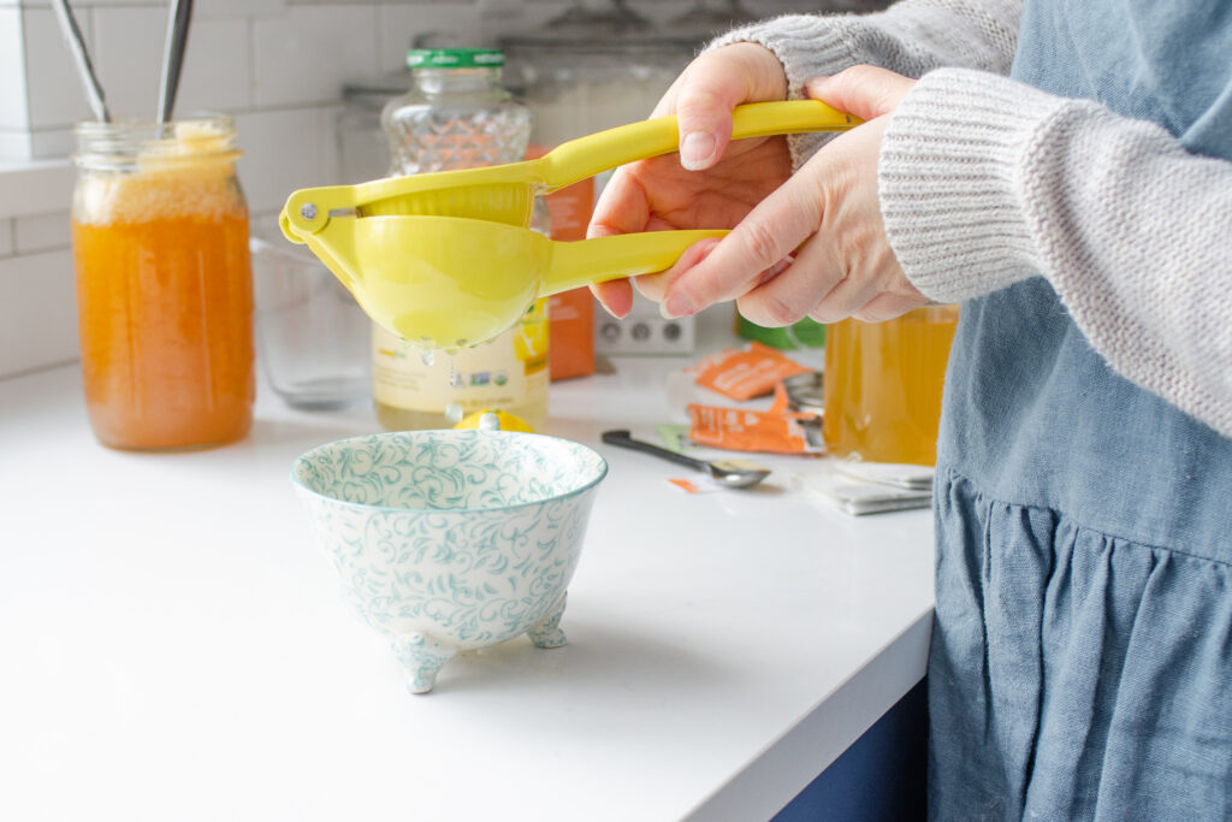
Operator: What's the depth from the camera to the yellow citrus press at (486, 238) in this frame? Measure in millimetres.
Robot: approx. 732 mm
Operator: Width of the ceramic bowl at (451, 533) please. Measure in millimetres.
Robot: approx. 104 mm
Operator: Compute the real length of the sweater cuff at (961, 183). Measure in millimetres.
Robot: approx. 85 mm
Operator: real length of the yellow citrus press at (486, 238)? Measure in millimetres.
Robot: approx. 207 mm
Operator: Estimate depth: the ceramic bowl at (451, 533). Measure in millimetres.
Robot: approx. 728 mm
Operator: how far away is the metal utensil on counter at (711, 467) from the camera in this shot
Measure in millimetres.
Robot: approx. 1007 mm
